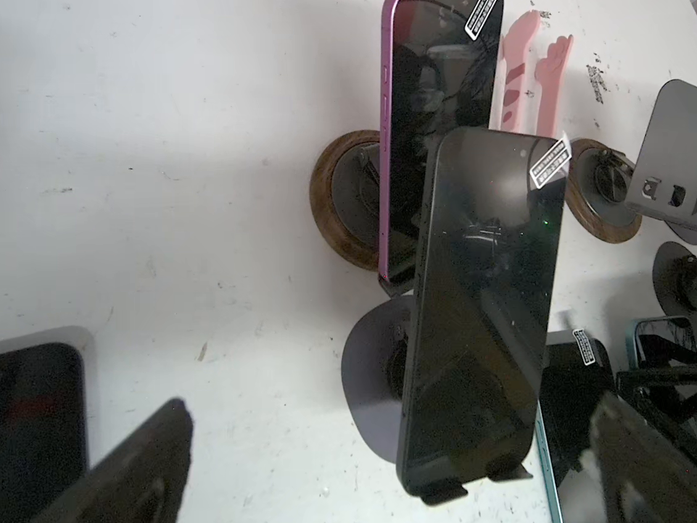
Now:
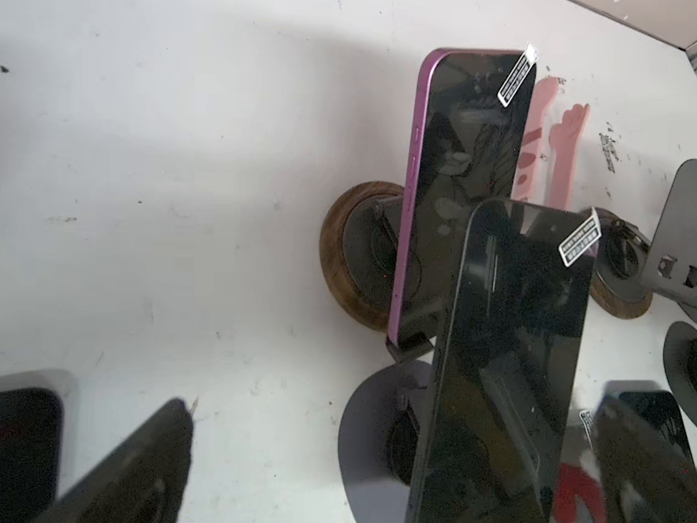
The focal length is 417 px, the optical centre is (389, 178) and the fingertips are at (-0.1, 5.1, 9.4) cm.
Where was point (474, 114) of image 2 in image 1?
[443, 50]
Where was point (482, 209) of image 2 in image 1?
[449, 139]
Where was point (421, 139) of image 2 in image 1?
[390, 78]
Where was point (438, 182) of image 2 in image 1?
[412, 121]
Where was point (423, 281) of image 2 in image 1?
[409, 219]
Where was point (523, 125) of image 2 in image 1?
[495, 57]
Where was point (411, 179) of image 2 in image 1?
[385, 119]
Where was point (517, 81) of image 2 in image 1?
[484, 13]
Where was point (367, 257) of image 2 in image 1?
[357, 202]
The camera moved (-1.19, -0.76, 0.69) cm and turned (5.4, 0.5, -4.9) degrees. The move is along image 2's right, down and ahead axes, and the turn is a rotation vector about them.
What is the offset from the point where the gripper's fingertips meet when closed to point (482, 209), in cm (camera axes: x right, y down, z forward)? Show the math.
In image 1: (449, 139)
Lens distortion: small
Corrected for the turn = (449, 139) rotated by (-5.4, -0.5, 4.9) degrees = (446, 183)
Parallax in x = 446 - 482 = -36 px
Pixels from centre = 446 - 389 = 57 px
Depth = (focal length · move right - pixels from centre · move ahead) / parallax = (417 · (-1.19) - 57 · 0.69) / (-36) = (-496.23 - 39.33) / (-36) = -535.56 / (-36) = 14.9 cm
Right of the camera = (x - centre x) · depth / focal length = (482 - 389) · 14.9 / 417 = 3.3 cm
Down from the camera = (y - centre y) · depth / focal length = (209 - 178) · 14.9 / 417 = 1.1 cm
Offset = (right, down, depth) - fingertips = (3.3, 1.1, 14.9) - (-0.1, 5.1, 9.4) = (3.4, -4.0, 5.5) cm
Is that point where the fingertips would close? no
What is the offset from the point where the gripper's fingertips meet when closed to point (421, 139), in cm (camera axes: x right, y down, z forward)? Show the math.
In image 1: (390, 78)
Lens distortion: small
Corrected for the turn = (390, 78) rotated by (-5.4, -0.5, 4.9) degrees = (393, 119)
Parallax in x = 393 - 421 = -28 px
Pixels from centre = 393 - 389 = 4 px
Depth = (focal length · move right - pixels from centre · move ahead) / parallax = (417 · (-1.19) - 4 · 0.69) / (-28) = (-496.23 - 2.76) / (-28) = -498.99 / (-28) = 17.8 cm
Right of the camera ≈ 1.4 cm
Down from the camera ≈ -1.5 cm
Offset = (right, down, depth) - fingertips = (1.4, -1.5, 17.8) - (-0.1, 5.1, 9.4) = (1.5, -6.6, 8.4) cm
Is that point where the fingertips would close? no
